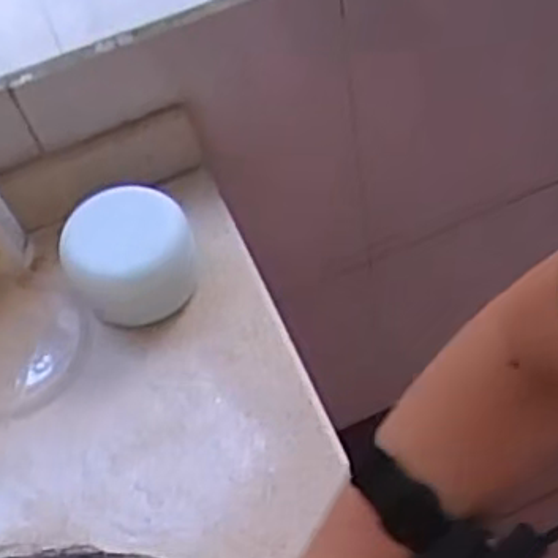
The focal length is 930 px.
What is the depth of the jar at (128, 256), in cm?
65.8
